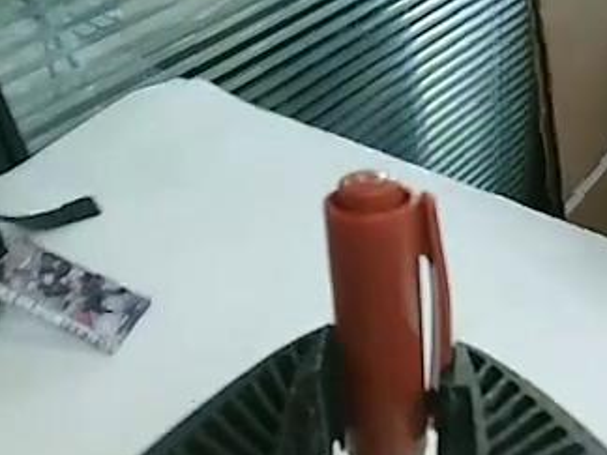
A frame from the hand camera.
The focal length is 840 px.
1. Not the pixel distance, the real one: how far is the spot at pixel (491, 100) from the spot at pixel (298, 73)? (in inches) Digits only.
16.9
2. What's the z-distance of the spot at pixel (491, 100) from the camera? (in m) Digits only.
1.335
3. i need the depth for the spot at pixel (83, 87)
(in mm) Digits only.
842
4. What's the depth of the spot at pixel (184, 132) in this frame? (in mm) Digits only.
781
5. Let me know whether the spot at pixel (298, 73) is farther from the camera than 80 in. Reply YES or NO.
NO
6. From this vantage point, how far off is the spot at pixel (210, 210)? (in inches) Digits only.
26.8
